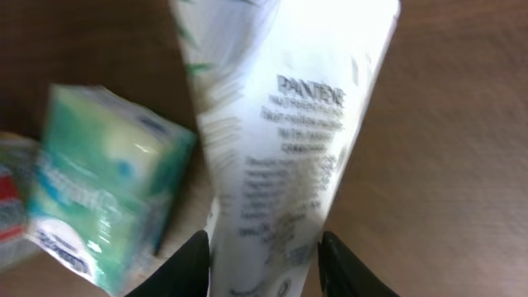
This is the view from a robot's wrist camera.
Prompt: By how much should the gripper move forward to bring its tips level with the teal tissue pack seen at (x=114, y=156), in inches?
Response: Still 0.7 inches.

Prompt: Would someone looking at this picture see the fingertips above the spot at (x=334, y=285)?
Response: Yes.

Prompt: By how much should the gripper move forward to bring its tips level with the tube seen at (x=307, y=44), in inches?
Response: Still 0.9 inches.

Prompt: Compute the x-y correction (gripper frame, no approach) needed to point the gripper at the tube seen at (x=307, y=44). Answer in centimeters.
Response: In the gripper frame, pointing the fingers straight at the tube seen at (x=307, y=44) calls for a shift of 1.5 centimeters to the right and 6.5 centimeters up.

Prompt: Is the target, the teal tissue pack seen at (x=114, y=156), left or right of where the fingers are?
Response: From what I can see, left.

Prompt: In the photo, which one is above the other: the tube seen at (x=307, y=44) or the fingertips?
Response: In the photo, the tube seen at (x=307, y=44) is above the fingertips.

